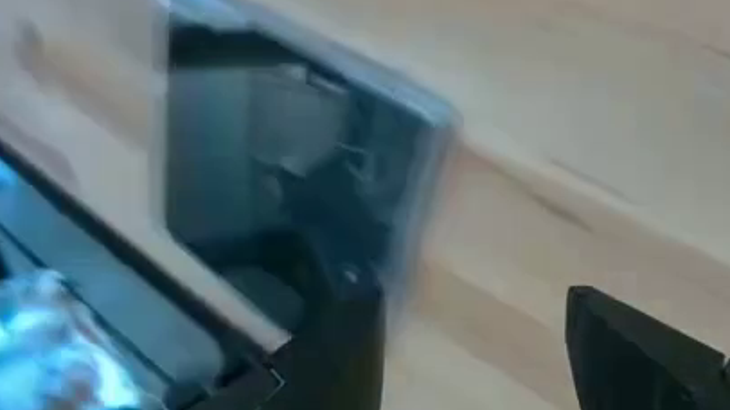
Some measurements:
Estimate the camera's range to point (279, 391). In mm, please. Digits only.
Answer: 68
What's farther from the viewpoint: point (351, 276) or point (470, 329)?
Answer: point (351, 276)
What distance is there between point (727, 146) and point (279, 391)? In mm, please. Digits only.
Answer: 112
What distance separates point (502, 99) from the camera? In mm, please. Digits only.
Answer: 159
